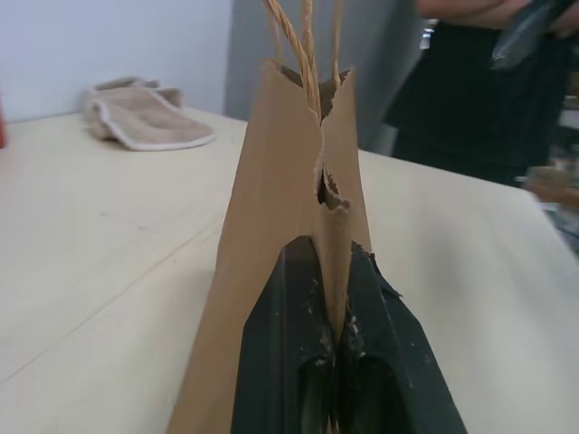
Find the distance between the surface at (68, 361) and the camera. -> 8.3 inches
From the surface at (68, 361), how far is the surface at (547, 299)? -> 15.8 inches
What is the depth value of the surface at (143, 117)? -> 22.7 inches
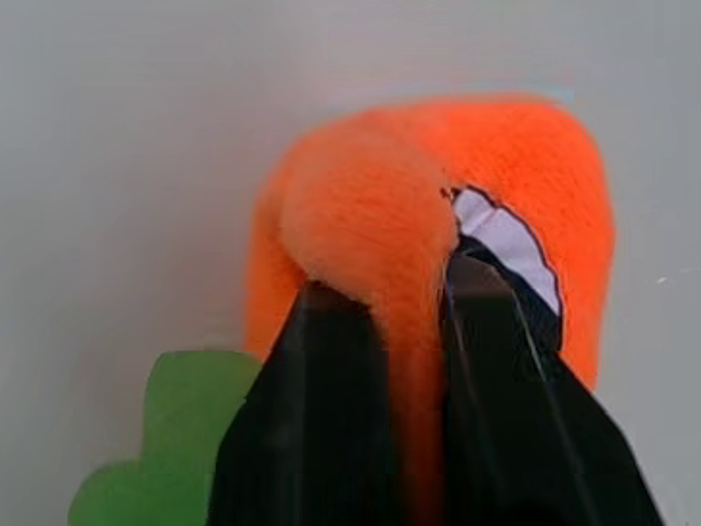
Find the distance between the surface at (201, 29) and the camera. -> 5.4 inches
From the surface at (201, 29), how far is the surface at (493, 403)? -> 3.9 inches
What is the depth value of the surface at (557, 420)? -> 2.6 inches
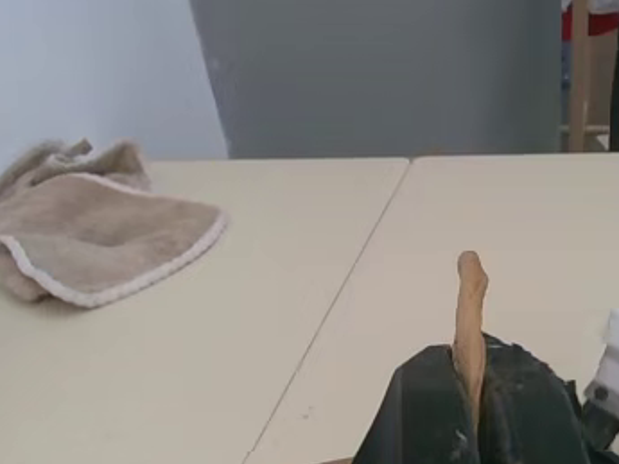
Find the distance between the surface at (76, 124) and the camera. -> 33.0 inches
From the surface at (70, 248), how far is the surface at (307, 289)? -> 8.2 inches
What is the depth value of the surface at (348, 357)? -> 18.4 inches
